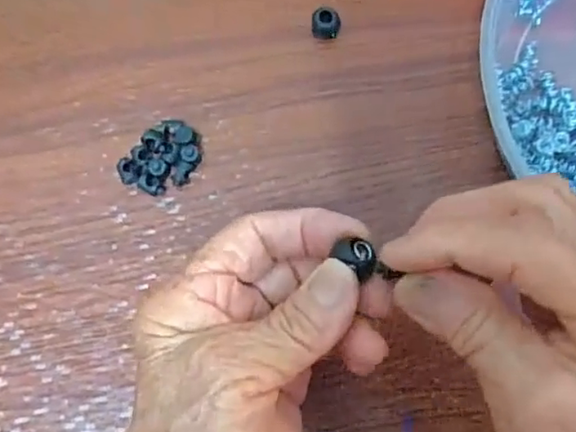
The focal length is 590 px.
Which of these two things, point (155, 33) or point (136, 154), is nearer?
point (136, 154)

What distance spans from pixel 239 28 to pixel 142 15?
54 millimetres

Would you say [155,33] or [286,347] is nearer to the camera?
[286,347]

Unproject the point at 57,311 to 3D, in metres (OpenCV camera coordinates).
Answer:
(-0.106, 0.044, 0.280)

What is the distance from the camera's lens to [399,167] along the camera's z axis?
0.971 feet

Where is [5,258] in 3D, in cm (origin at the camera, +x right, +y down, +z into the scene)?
(-13.2, 2.0, 28.5)

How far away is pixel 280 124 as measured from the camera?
307mm

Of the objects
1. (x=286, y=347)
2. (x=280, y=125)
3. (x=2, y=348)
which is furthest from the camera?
(x=280, y=125)

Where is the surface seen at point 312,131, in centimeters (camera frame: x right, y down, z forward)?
(1.3, -4.4, 30.4)

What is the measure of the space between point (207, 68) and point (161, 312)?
16.5 centimetres

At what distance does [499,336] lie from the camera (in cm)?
17.8

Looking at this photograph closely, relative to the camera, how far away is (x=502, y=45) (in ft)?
1.018

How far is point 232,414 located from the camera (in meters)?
0.180

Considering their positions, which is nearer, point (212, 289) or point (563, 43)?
point (212, 289)

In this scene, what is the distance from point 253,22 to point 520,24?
147 mm

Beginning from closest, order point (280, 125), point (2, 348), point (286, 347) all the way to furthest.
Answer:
point (286, 347) → point (2, 348) → point (280, 125)

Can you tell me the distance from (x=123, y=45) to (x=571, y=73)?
0.798 feet

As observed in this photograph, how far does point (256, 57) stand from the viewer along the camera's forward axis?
320 millimetres

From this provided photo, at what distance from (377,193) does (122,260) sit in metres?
0.128

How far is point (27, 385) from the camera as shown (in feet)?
0.891

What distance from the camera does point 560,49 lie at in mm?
313

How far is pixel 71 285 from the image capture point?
284 mm

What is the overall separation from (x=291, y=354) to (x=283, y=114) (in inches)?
6.02
